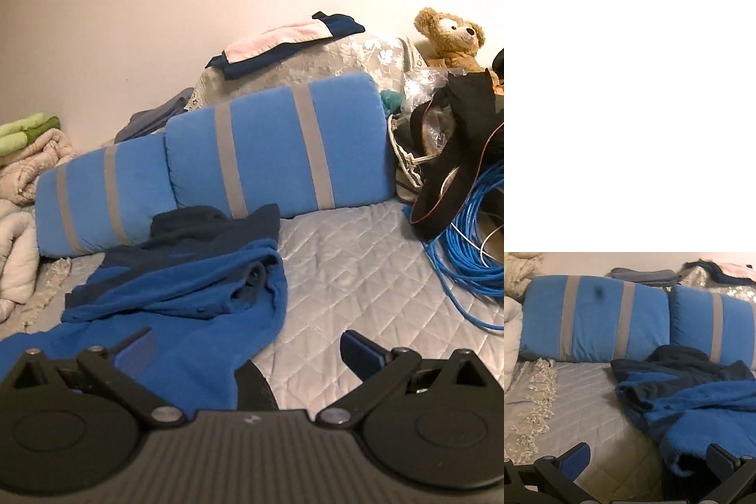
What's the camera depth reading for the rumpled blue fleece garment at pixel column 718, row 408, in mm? 469 millimetres
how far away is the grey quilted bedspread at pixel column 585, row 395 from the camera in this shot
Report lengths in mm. 528 millimetres
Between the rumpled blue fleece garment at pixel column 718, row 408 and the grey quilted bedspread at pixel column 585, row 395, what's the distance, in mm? 353 millimetres
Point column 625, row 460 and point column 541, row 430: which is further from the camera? point column 541, row 430
